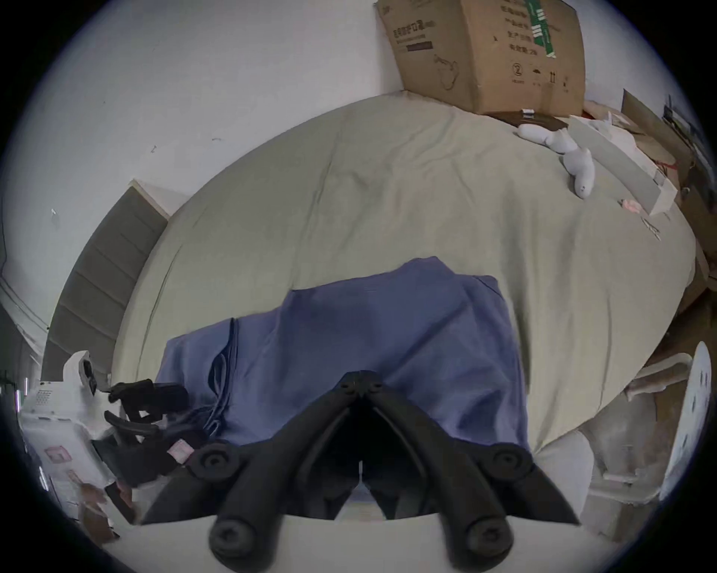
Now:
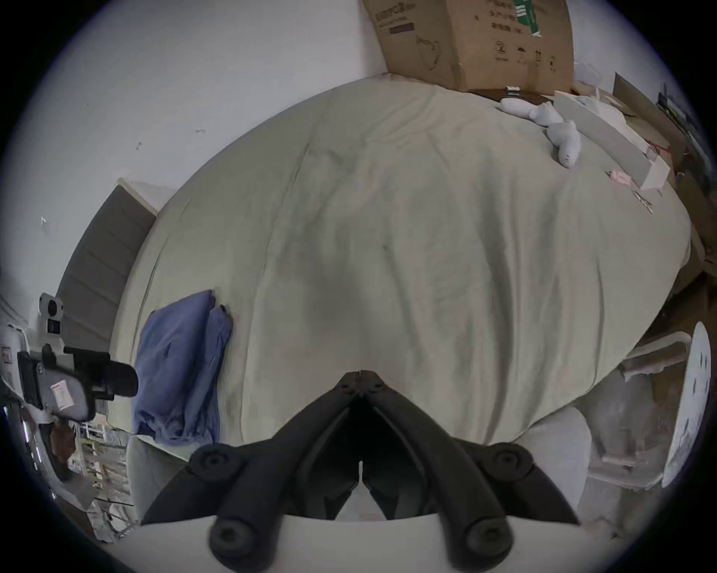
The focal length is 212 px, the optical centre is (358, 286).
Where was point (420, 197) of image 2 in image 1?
[447, 229]
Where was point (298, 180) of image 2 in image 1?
[322, 201]
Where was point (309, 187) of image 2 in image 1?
[335, 210]
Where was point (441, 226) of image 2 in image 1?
[468, 260]
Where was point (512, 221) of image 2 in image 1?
[533, 256]
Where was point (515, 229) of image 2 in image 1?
[536, 264]
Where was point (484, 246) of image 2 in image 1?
[507, 282]
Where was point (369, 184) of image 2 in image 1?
[396, 212]
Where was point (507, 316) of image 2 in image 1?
[526, 350]
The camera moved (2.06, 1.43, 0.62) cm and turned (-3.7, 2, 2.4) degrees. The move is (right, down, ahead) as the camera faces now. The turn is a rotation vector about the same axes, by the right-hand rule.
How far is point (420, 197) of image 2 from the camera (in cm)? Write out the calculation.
In image 1: (447, 229)
Lens distortion: too large to triangulate
Estimated depth ≈ 20.5 cm
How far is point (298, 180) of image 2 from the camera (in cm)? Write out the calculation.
In image 1: (322, 201)
Lens distortion: too large to triangulate
Estimated depth ≈ 29.6 cm
